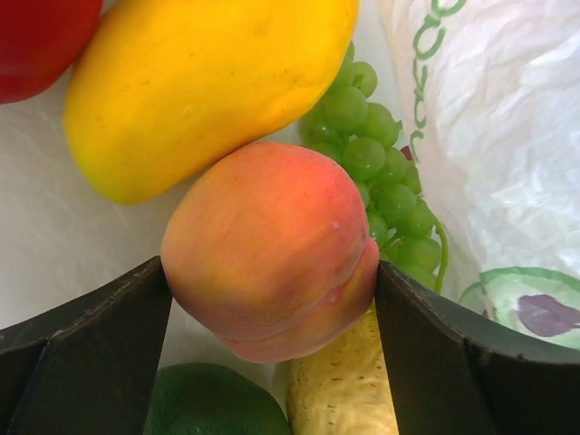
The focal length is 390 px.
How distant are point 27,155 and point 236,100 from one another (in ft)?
0.280

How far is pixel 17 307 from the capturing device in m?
0.148

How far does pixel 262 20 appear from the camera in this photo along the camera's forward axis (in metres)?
0.107

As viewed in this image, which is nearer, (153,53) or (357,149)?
(153,53)

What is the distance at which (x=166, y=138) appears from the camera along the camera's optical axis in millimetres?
116

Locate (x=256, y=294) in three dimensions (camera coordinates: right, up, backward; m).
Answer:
(-0.009, -0.022, -0.111)

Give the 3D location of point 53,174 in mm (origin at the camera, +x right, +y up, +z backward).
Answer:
(-89, 16, -147)

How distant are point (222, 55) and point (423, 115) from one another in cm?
16.0

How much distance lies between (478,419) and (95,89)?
0.124 metres

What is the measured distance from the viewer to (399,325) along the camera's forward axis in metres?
0.114

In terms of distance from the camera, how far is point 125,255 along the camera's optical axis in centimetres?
16.4

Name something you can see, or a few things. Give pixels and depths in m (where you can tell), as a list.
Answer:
- dark green fruit (212, 403): 0.156 m
- bag (556, 136)
- yellow mango (203, 82): 0.110 m

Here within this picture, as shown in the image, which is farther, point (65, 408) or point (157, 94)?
point (157, 94)

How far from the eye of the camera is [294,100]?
0.121m

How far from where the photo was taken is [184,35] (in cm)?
10.6

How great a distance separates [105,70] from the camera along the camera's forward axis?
0.112 metres
